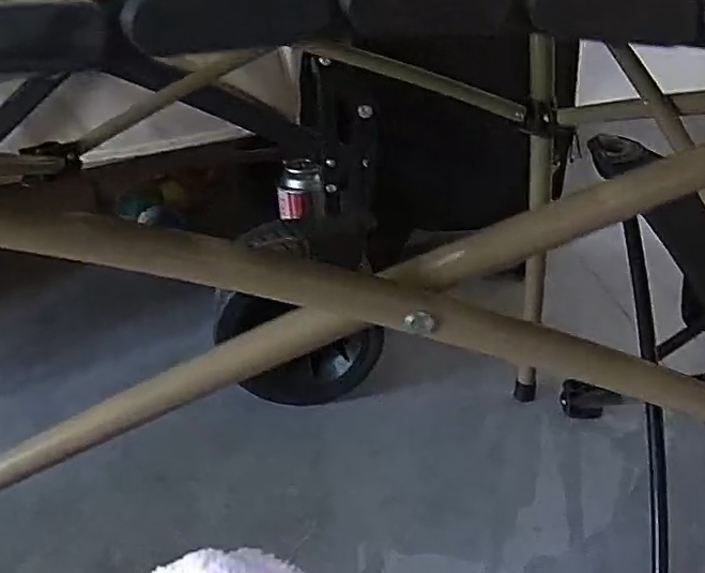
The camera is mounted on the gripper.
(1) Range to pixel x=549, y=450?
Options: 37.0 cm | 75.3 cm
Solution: 75.3 cm
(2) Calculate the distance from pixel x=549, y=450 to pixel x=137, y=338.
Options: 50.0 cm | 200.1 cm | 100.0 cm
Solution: 50.0 cm
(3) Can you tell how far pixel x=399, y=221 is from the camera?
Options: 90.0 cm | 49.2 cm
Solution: 90.0 cm
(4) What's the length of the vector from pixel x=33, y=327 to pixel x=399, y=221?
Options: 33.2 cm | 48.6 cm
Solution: 48.6 cm
